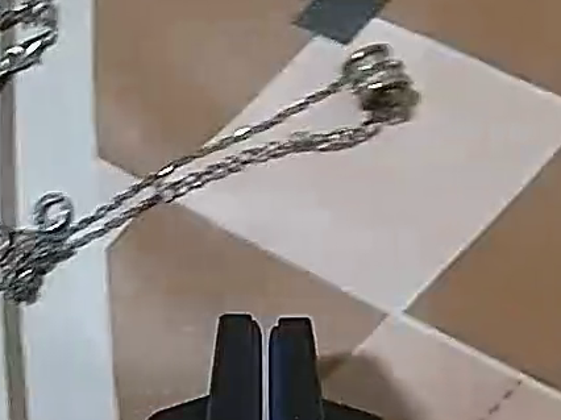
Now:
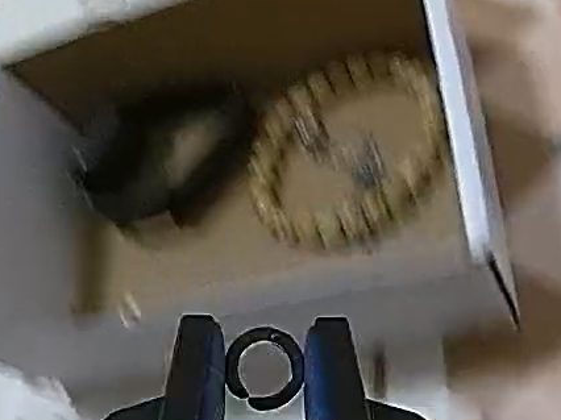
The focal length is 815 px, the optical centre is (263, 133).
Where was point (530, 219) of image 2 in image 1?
out of view
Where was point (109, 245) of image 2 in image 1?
out of view
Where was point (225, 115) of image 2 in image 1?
out of view
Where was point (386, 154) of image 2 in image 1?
out of view
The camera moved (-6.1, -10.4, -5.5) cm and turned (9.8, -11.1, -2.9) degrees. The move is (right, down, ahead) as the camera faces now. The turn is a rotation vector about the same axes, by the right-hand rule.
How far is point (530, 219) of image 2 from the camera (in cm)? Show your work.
In image 1: out of view, so can't triangulate
Estimated depth: about 26.6 cm
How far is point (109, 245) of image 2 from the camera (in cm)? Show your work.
In image 1: out of view, so can't triangulate
Estimated depth: about 33.3 cm
